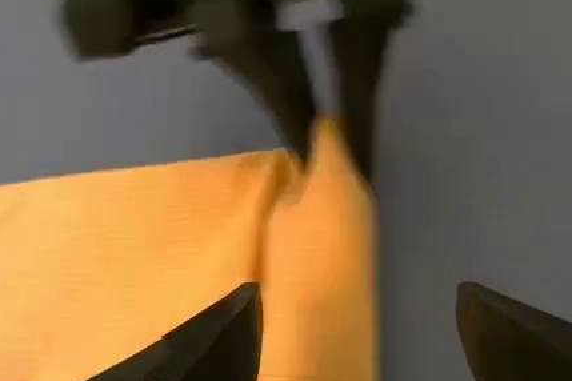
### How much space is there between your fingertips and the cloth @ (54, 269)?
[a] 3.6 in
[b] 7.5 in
b

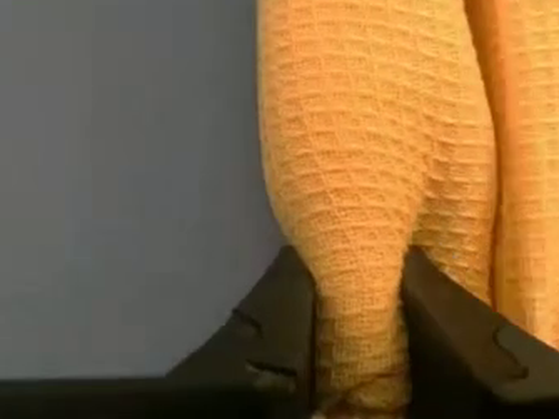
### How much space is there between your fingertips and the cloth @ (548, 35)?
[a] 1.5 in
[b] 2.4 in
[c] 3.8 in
b

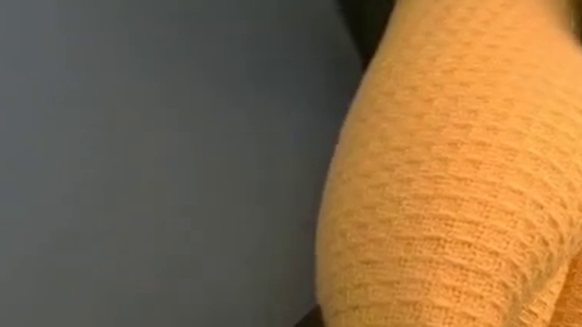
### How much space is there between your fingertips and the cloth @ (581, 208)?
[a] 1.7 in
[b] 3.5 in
a

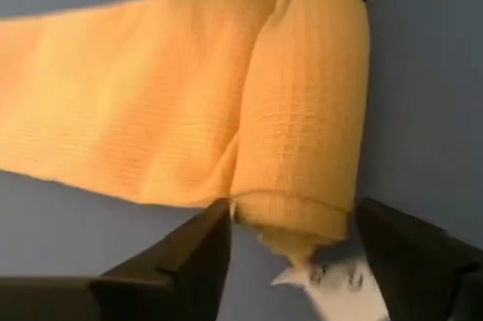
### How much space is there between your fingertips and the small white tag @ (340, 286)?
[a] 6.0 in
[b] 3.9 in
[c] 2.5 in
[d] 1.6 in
d

